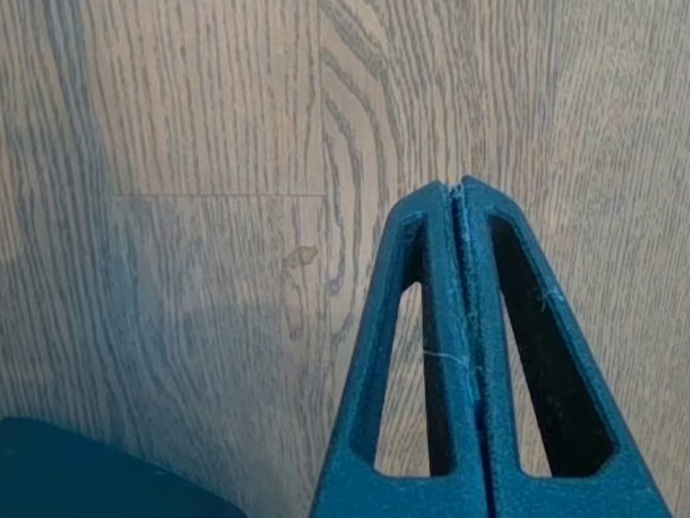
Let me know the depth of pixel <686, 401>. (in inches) approximately 20.7 inches
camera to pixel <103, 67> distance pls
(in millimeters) approximately 458 millimeters
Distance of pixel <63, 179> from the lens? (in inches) approximately 19.4 inches
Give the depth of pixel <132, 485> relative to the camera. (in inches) approximately 20.5 inches
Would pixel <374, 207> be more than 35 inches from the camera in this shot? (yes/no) no
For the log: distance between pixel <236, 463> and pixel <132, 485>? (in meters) approximately 0.083 meters
